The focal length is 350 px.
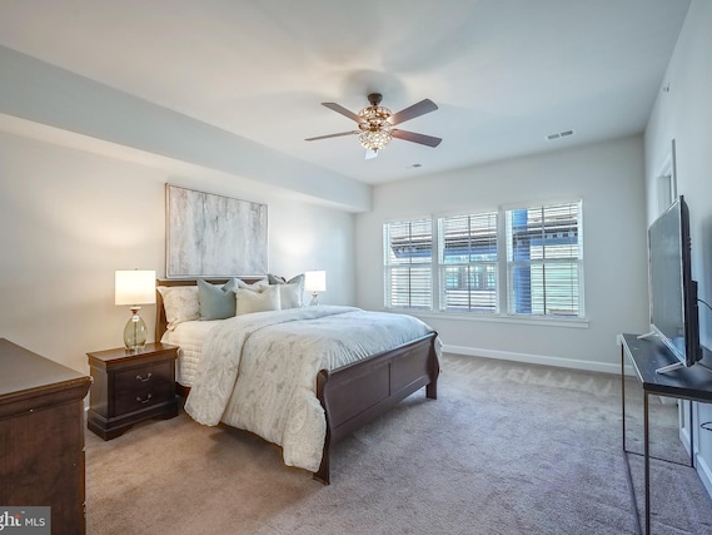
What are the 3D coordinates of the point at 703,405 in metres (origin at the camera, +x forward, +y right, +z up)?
(2.02, 2.09, -0.82)

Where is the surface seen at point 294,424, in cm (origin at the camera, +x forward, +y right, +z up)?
(209, -36, -94)

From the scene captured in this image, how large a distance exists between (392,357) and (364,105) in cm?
224

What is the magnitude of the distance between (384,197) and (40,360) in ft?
17.0

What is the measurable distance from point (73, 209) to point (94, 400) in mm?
1639

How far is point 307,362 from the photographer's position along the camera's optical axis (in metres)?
2.20

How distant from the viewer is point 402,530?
169 cm

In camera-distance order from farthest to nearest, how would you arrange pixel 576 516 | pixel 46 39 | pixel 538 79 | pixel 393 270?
1. pixel 393 270
2. pixel 538 79
3. pixel 46 39
4. pixel 576 516

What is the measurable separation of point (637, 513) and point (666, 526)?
0.37 ft

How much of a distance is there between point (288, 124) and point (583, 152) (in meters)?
3.63

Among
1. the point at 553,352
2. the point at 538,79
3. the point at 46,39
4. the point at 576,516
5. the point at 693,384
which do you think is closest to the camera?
the point at 693,384

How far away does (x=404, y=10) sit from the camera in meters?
2.05

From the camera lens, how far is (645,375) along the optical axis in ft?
4.84

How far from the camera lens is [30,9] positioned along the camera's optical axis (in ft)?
6.72

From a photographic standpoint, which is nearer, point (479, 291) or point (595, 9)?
point (595, 9)

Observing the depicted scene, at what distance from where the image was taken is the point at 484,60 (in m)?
2.53

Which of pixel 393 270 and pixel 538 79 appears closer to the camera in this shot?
pixel 538 79

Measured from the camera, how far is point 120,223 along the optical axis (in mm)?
3404

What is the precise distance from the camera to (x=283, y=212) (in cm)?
512

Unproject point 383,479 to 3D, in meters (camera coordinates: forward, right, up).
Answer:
(2.12, 0.17, -1.30)

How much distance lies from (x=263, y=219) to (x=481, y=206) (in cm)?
314

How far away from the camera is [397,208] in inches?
235

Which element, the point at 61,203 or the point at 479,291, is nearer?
the point at 61,203
